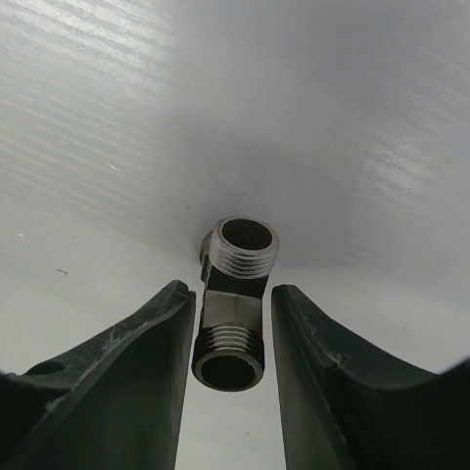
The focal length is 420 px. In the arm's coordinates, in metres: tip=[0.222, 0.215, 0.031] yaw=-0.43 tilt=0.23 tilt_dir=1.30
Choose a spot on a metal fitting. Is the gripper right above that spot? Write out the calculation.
Metal fitting: at (240, 247)
Where the gripper would land: (231, 284)
Gap right in the picture ≈ 0.004 m
Gap up in the picture ≈ 0.023 m
Picture right, in the arm's axes = (cos(yaw), sin(yaw)) = (cos(-0.43), sin(-0.43)) = (0.909, -0.417)
Picture up, in the arm's axes = (-sin(yaw), cos(yaw)) = (0.417, 0.909)
Move = gap right × picture right + gap up × picture up = 0.004 × (0.909, -0.417) + 0.023 × (0.417, 0.909) = (0.013, 0.019) m
Target = tip + move = (0.222, 0.215) + (0.013, 0.019) = (0.235, 0.234) m
Length of the move = √(0.013² + 0.019²) = 0.023 m
Lined up (within 0.02 m)? 0.023 ≥ 0.02, so no
